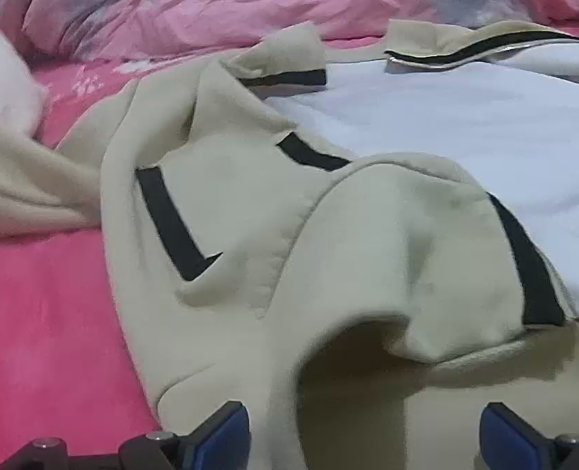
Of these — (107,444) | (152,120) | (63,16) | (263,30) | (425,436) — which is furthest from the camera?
(63,16)

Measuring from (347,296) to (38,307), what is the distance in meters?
0.19

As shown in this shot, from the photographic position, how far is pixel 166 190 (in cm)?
30.2

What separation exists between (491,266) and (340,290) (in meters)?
0.07

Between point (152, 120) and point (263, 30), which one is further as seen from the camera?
point (263, 30)

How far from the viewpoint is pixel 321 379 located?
0.581 ft

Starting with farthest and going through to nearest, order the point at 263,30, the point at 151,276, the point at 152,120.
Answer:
the point at 263,30
the point at 152,120
the point at 151,276

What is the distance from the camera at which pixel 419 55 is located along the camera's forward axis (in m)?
0.52

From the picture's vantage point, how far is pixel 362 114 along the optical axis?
1.377 ft

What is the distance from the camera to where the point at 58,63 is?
3.052 ft

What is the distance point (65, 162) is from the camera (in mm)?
327

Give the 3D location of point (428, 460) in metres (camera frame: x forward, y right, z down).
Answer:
(0.151, 0.044, 0.073)

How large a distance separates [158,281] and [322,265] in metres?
0.10

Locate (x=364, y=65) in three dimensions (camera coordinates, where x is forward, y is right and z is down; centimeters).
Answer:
(55.4, 7.9, -19.0)

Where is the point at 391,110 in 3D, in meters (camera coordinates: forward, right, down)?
(0.420, 0.083, -0.105)

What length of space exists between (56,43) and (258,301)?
93.2 cm

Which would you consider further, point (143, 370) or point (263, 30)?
point (263, 30)

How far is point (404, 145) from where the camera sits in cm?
35.1

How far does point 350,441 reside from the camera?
0.525 feet

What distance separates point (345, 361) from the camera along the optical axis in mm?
178

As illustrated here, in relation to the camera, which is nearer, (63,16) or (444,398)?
(444,398)

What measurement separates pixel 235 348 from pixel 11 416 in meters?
0.11

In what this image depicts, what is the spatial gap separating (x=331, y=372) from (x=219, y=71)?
0.31 meters
